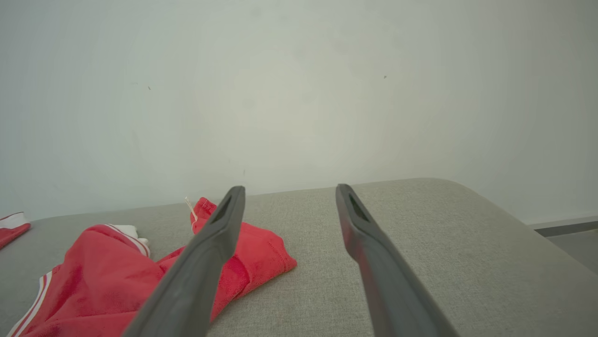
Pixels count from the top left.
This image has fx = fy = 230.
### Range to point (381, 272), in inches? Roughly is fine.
3 inches

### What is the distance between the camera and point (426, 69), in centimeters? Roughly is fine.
54 centimeters

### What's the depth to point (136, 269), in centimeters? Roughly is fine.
23 centimeters

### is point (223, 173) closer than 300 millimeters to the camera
no

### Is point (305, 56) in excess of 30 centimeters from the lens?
yes

